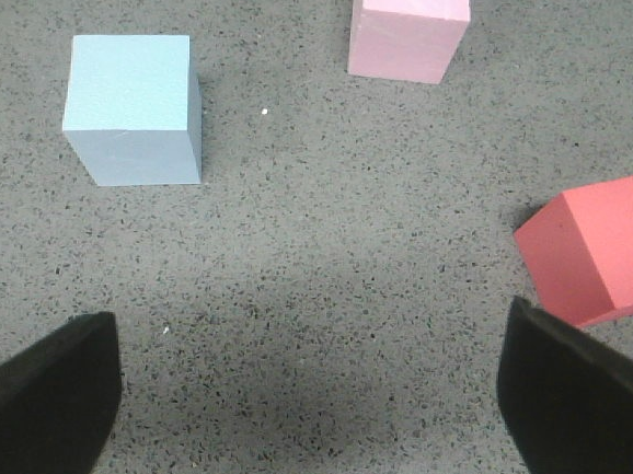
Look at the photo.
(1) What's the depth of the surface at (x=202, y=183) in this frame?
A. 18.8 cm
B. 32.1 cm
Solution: B. 32.1 cm
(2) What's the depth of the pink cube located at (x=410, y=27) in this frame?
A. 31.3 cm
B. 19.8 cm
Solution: A. 31.3 cm
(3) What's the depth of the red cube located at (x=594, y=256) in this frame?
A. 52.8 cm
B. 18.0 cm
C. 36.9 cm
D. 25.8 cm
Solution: D. 25.8 cm
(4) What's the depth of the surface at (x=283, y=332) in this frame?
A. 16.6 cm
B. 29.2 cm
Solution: B. 29.2 cm
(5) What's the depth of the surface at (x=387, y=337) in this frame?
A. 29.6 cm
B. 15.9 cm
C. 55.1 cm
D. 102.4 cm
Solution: A. 29.6 cm
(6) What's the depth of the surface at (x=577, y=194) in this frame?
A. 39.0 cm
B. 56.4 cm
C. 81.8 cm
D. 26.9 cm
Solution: D. 26.9 cm
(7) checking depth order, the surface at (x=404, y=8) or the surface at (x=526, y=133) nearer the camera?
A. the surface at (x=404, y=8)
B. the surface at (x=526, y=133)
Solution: A. the surface at (x=404, y=8)
